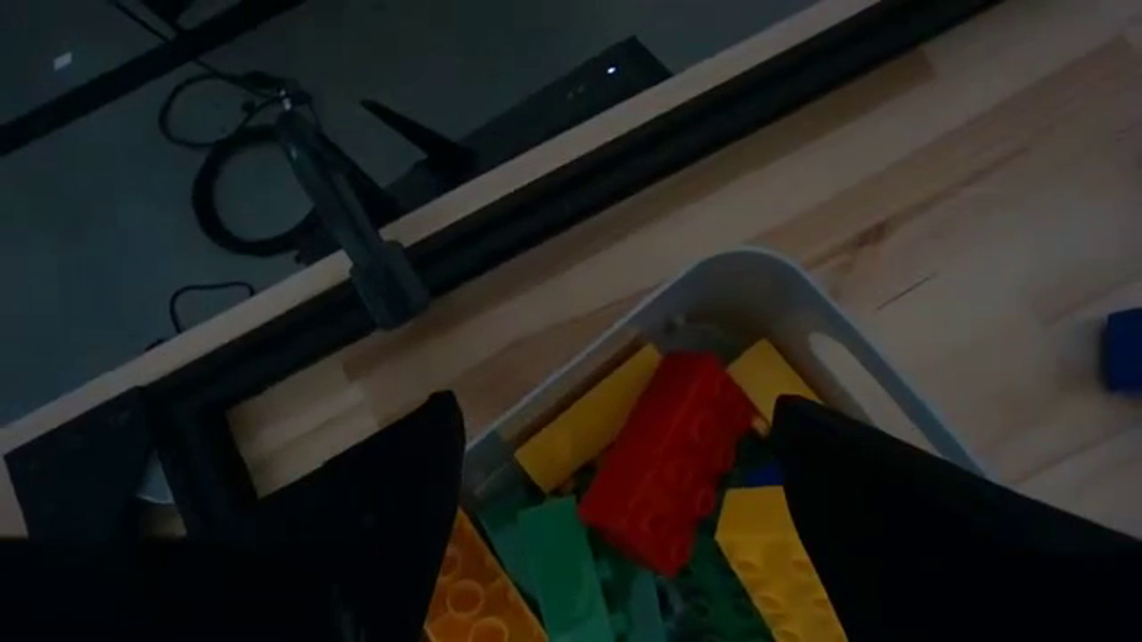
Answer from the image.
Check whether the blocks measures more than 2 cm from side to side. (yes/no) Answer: yes
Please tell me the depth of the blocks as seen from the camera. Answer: It's about 17.3 cm away.
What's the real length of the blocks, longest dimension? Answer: Somewhere around 6.7 cm.
